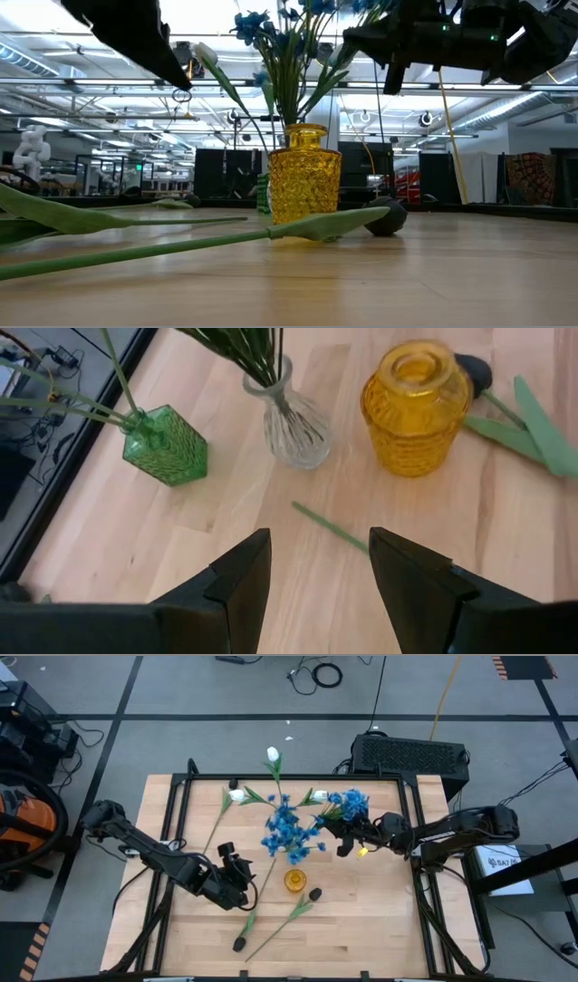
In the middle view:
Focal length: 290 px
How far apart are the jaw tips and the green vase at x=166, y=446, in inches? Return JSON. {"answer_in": 8.9}
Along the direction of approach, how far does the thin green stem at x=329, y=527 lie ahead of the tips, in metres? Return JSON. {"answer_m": 0.138}
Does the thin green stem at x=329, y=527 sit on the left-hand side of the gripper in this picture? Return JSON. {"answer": false}
